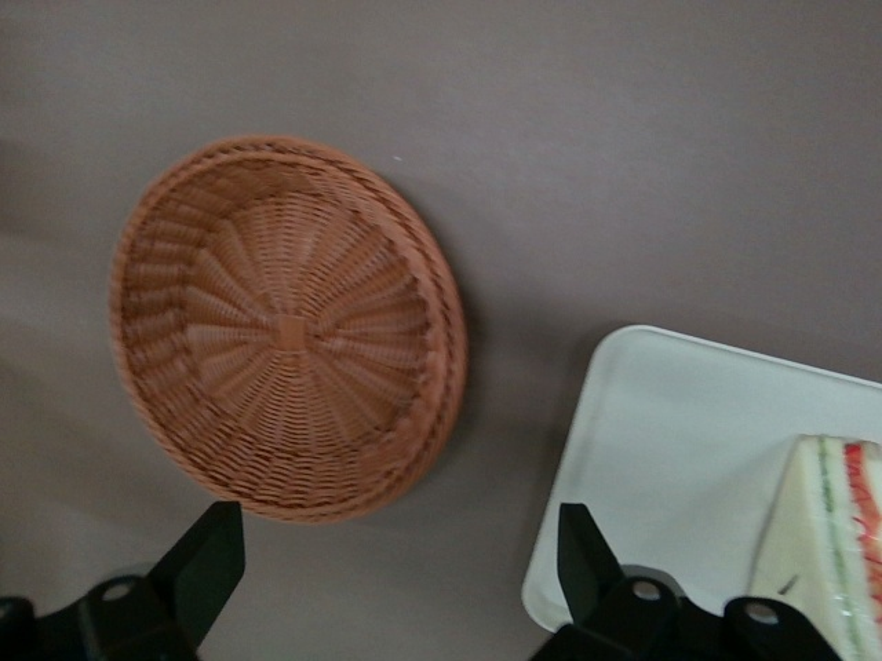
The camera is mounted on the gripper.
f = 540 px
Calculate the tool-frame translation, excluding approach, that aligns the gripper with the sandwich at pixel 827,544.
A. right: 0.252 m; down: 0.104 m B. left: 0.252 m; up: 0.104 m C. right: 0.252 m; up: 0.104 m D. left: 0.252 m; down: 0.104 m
A. right: 0.252 m; down: 0.104 m
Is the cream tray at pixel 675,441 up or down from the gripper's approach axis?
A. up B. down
B. down
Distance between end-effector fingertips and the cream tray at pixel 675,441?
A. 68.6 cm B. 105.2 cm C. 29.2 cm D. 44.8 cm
C. 29.2 cm
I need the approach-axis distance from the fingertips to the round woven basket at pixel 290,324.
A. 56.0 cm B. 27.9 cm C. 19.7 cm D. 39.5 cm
B. 27.9 cm
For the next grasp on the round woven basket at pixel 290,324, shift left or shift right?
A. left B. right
A. left
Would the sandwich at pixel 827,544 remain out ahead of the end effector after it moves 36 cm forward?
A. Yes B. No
B. No
